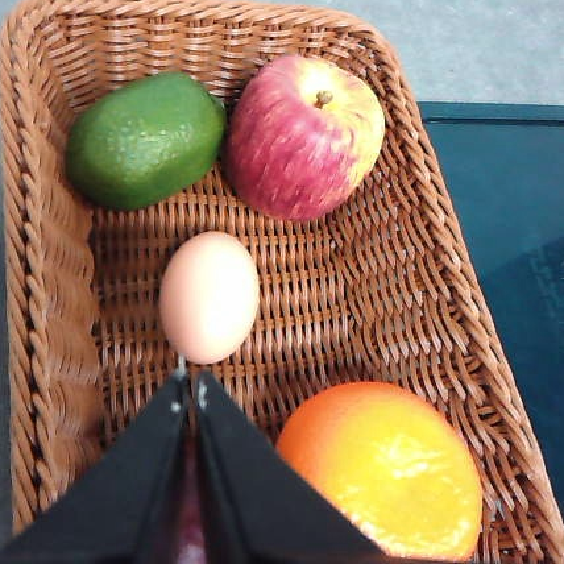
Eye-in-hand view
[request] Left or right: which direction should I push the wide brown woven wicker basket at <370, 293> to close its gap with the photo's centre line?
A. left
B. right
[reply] A
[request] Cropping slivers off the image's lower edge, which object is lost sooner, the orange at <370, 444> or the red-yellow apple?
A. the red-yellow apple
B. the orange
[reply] B
